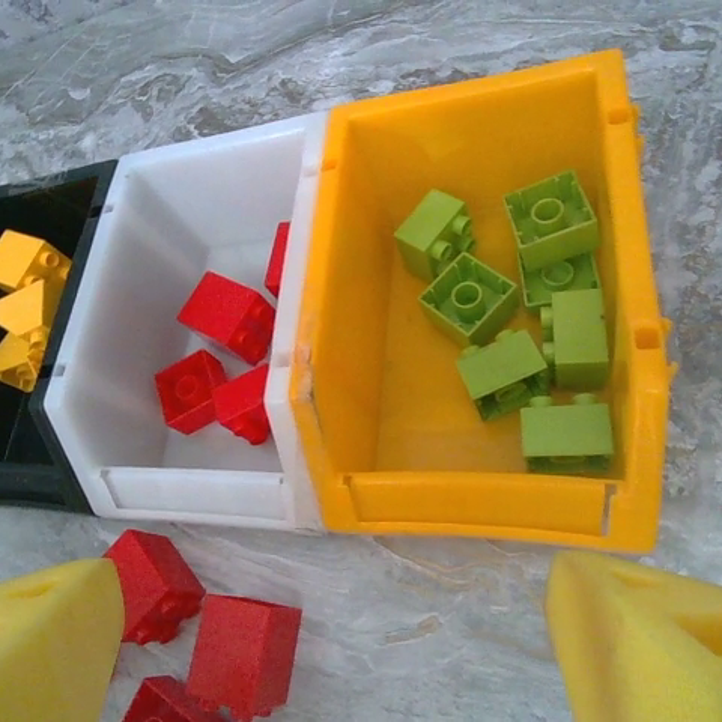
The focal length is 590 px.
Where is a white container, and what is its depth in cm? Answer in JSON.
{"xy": [196, 206], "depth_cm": 32.0}
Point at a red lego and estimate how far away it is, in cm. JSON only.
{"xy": [242, 661], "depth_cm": 23.0}
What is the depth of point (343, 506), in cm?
22.6
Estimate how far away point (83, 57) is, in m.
0.528
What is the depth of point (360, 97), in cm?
37.4
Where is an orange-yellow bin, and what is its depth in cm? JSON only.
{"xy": [403, 455], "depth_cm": 26.6}
